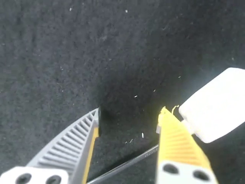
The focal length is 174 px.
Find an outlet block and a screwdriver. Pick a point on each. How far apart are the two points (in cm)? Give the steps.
Outlet block: pixel (216, 109), depth ≈ 11.1 cm
Screwdriver: pixel (122, 166), depth ≈ 14.1 cm
Gap in the image plane ≈ 7.7 cm
Depth gap = 14.1 − 11.1 = 3.0 cm
Straight-line distance = √(gap in the image plane² + depth gap²) = √(7.7² + 3.0²) = 8.3 cm
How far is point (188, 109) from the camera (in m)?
0.121
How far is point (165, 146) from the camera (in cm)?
8.9
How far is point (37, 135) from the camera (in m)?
0.129
